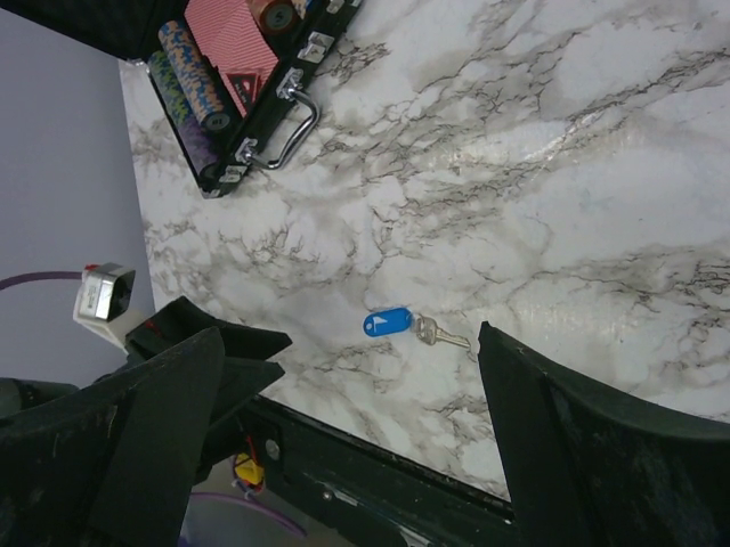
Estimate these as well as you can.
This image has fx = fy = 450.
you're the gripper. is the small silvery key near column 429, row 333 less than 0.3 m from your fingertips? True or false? true
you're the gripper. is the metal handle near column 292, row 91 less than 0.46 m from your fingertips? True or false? true
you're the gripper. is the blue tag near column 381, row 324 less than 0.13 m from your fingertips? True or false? false
